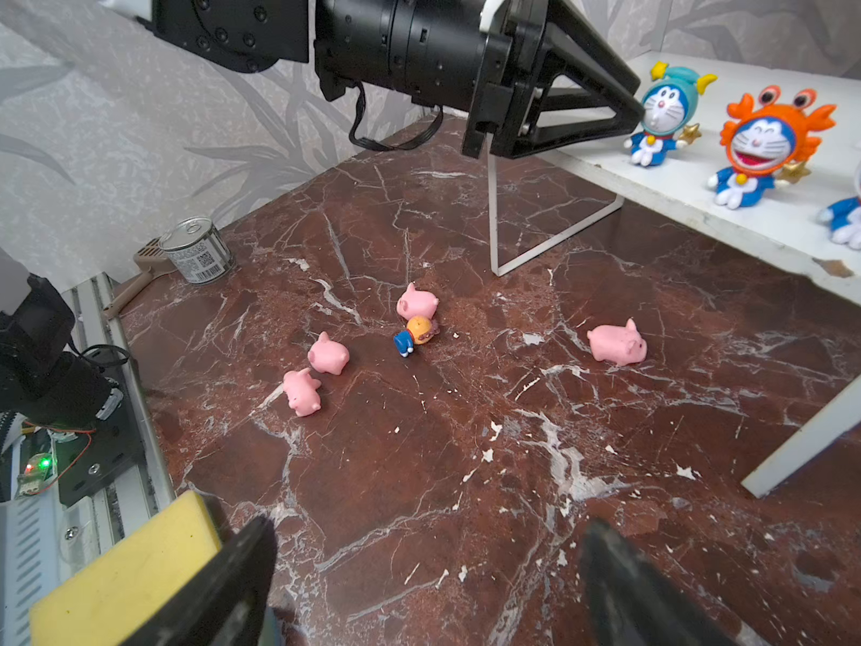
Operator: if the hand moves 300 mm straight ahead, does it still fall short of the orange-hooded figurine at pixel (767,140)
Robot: no
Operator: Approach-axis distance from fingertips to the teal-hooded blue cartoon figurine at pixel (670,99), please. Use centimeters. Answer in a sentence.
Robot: Along where the gripper points, the separation between its tips and the teal-hooded blue cartoon figurine at pixel (670,99) is 17.4 cm.
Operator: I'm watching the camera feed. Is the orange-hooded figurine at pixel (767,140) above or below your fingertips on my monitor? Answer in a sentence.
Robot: In the image, the orange-hooded figurine at pixel (767,140) is above the fingertips.
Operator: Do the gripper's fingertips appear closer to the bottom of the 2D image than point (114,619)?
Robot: No.
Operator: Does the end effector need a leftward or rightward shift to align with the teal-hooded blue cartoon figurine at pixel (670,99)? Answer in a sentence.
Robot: Compared with the jaws, the teal-hooded blue cartoon figurine at pixel (670,99) is off to the right.
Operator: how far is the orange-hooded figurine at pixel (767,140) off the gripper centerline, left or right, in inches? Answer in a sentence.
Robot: To be in line with the orange-hooded figurine at pixel (767,140), the fingertips should slide 6.4 in to the right.
